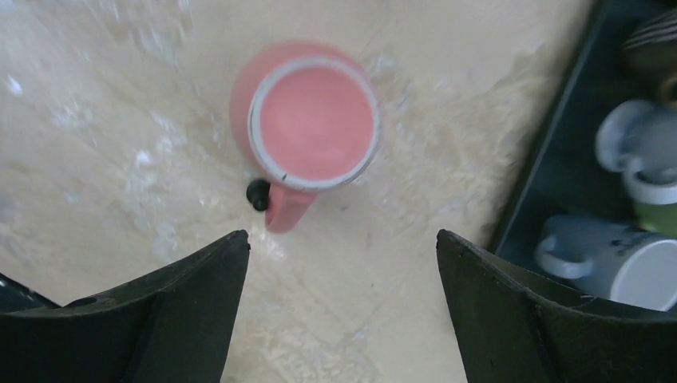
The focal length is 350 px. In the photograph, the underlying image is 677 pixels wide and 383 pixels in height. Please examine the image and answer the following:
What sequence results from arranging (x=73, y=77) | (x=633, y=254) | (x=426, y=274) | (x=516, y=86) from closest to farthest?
(x=73, y=77) → (x=633, y=254) → (x=516, y=86) → (x=426, y=274)

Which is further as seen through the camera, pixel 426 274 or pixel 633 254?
pixel 426 274

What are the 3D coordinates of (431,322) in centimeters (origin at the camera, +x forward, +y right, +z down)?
(32.9, 8.2, 12.1)

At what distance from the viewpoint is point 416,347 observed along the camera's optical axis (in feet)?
1.099

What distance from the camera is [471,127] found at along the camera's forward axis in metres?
0.277

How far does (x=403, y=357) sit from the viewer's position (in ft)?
1.098

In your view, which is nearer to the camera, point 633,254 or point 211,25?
point 211,25

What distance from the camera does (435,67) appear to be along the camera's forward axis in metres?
0.256

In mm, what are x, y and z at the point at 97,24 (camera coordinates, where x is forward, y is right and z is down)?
(201, -145, -101)

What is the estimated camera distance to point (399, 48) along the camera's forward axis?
0.805 ft

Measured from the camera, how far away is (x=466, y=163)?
11.27 inches

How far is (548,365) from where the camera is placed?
2.71 inches

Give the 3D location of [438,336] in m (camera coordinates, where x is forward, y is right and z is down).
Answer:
(0.337, 0.092, 0.137)

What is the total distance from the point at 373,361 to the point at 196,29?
309mm

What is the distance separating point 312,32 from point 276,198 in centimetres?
11.3

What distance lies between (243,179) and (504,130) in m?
0.212

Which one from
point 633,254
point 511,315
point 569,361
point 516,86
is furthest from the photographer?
point 516,86

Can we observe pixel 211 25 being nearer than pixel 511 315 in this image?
No

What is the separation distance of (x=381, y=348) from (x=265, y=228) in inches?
6.45

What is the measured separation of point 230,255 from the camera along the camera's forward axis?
0.375ft

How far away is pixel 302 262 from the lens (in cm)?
27.9

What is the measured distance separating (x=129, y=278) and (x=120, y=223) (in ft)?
0.144

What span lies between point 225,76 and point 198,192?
82mm
